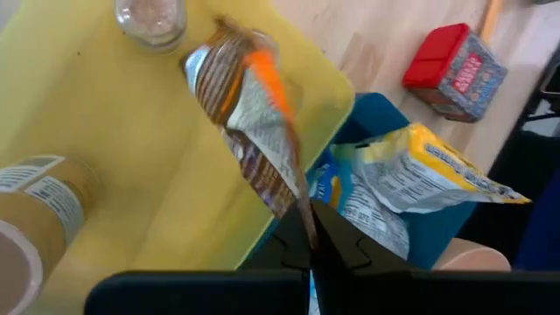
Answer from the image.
Query: what depth is the spot at column 342, row 133 at
In centimeters, please.
Result: 28.0
Query: Please tell me the depth of the paper-labelled jar at column 39, row 208 as seen from the camera. In centimeters, please.
Result: 13.9
Query: What is the distance between the camera and the spot at column 173, row 77, in centimeters?
Result: 22.6
Query: Give the depth of the spot at column 372, row 112 relative to the camera. In centimeters, please.
Result: 23.4
Query: Nearer to camera: the spot at column 454, row 125, or the spot at column 299, row 95?
Result: spot at column 299, row 95
Query: What's the distance to the spot at column 177, row 213 from the camera position, in centimeters?
Result: 25.4
